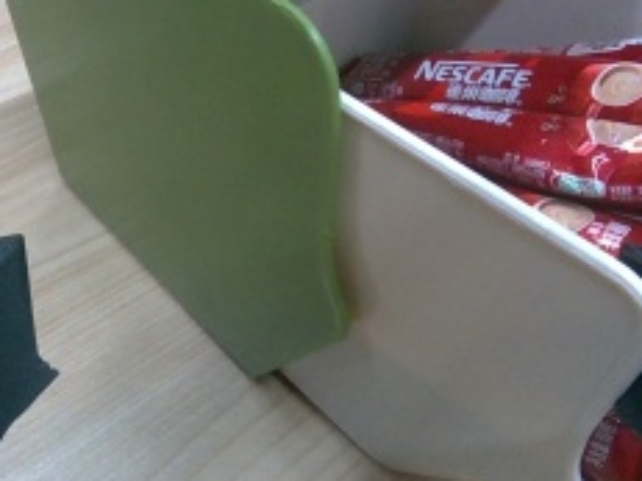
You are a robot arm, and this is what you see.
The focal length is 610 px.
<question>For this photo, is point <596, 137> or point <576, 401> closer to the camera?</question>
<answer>point <576, 401></answer>
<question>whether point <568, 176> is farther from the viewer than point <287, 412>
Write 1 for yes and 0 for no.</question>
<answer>0</answer>
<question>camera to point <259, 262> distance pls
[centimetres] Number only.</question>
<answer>14.2</answer>
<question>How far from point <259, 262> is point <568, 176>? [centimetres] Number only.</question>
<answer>7.2</answer>
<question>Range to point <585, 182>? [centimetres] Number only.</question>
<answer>13.8</answer>
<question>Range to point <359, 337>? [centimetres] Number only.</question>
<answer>13.8</answer>
